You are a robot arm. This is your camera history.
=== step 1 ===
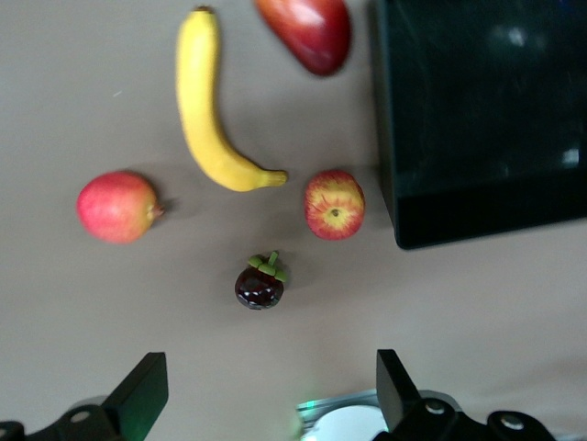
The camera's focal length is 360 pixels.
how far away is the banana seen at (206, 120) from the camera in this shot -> 35 cm
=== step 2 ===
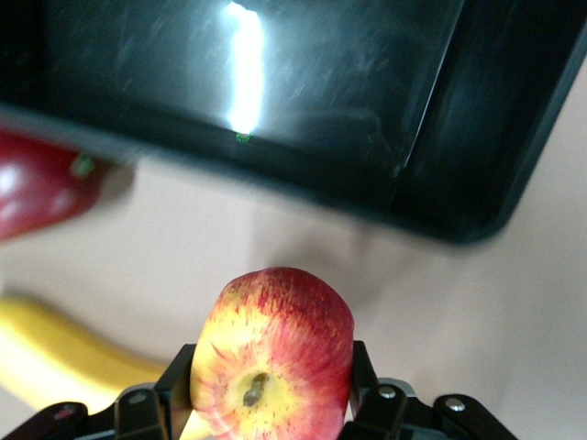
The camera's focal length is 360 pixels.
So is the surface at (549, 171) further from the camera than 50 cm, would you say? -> no
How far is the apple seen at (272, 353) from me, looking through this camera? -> 12 cm
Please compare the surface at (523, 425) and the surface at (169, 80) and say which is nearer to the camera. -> the surface at (169, 80)
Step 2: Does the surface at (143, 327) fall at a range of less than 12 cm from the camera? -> no
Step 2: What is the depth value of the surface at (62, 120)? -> 12 cm
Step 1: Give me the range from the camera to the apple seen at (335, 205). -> 37 cm
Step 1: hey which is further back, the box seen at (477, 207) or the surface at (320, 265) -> the surface at (320, 265)
